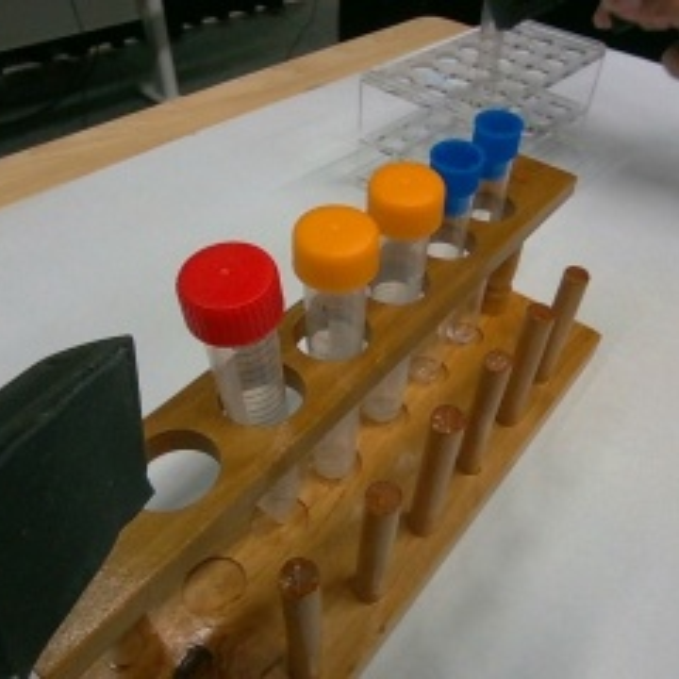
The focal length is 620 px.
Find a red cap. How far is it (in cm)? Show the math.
Pixel: (227, 278)
Edge pixels: (179, 295), (281, 295)
Apparent span = 281 - 179 = 102 px
Physical span ~ 1.9 cm
Distance from the camera = focal length * physical span / apparent span = 620 * 1.9 / 102 = 11.5 cm
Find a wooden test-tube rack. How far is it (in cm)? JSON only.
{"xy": [182, 606], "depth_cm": 18.9}
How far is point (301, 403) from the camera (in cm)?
16.4
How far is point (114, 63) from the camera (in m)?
2.00
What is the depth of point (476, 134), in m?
0.20
